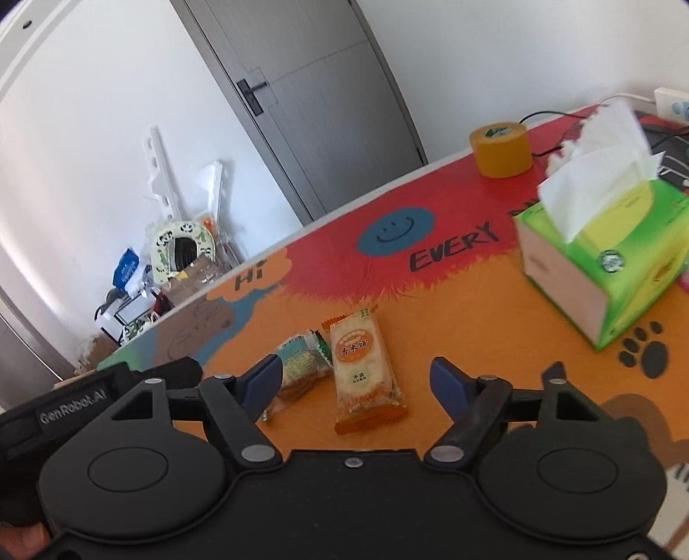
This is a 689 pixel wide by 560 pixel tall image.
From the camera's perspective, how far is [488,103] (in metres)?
0.874

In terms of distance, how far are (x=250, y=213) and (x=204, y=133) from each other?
0.543 metres

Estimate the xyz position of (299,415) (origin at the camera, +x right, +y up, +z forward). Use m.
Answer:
(-0.041, -0.099, 0.228)

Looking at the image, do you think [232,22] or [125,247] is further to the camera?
[125,247]

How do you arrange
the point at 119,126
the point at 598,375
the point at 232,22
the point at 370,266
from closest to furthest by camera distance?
the point at 598,375 → the point at 370,266 → the point at 232,22 → the point at 119,126

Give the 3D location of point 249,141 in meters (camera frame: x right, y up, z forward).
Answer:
(-0.560, 0.768, 1.552)

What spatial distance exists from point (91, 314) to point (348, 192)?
2121 millimetres

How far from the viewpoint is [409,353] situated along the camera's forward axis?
0.230 m

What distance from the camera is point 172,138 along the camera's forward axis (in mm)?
1423

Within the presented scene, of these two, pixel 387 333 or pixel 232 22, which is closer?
pixel 387 333

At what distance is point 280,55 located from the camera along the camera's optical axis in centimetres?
133.6

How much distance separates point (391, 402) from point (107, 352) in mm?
2623

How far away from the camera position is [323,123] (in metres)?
1.591

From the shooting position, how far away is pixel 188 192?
1.605 meters

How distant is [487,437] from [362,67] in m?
1.842

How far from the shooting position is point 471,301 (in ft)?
0.782

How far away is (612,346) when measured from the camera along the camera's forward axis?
154 millimetres

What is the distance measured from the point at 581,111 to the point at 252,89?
154.0 centimetres

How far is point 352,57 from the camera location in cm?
141.4

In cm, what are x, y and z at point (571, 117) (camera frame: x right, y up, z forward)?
(36.8, 28.1, 39.8)

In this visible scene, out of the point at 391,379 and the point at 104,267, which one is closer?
the point at 391,379

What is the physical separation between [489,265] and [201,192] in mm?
1752

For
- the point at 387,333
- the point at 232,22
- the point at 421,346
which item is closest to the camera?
the point at 421,346
